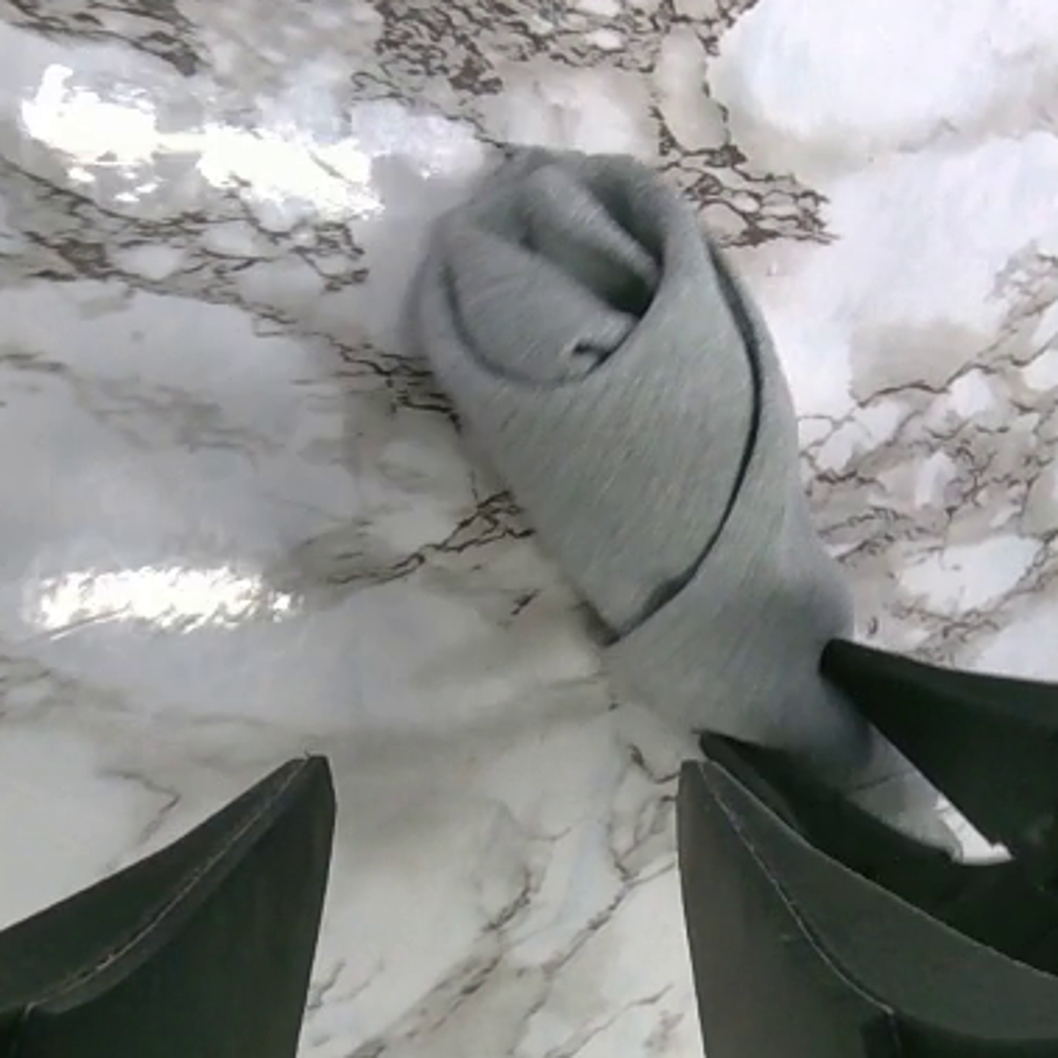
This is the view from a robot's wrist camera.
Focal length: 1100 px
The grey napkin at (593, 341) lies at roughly 0.19 meters from the camera.
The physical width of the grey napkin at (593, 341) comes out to 0.06 meters.
